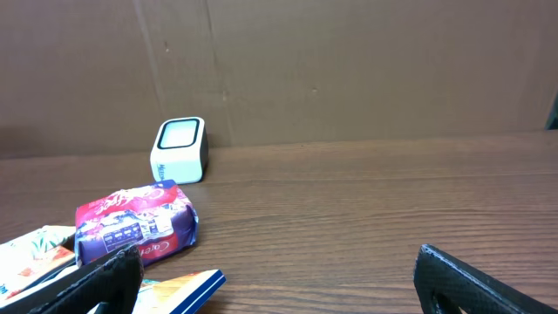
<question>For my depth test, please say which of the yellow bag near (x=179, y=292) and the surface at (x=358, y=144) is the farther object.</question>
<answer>the surface at (x=358, y=144)</answer>
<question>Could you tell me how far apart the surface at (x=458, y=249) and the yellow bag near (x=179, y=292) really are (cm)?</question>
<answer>30.1 centimeters</answer>
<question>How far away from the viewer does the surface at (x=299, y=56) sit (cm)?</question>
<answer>56.2 centimeters</answer>
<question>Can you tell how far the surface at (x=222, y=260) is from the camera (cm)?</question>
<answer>33.9 centimeters</answer>
